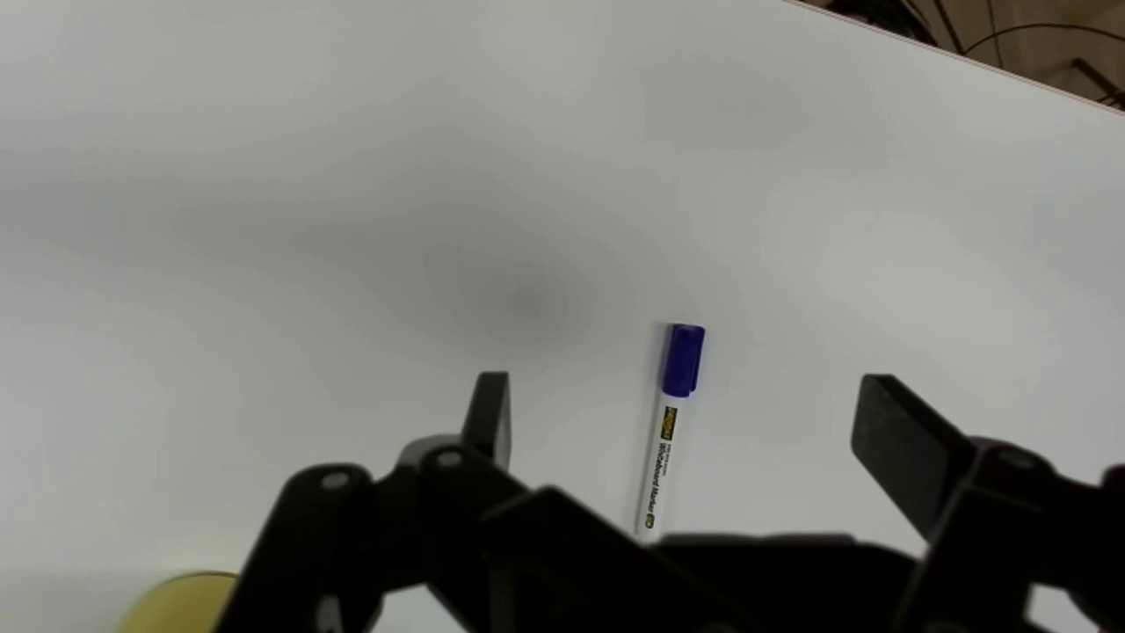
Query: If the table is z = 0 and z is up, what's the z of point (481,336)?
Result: 0.00 meters.
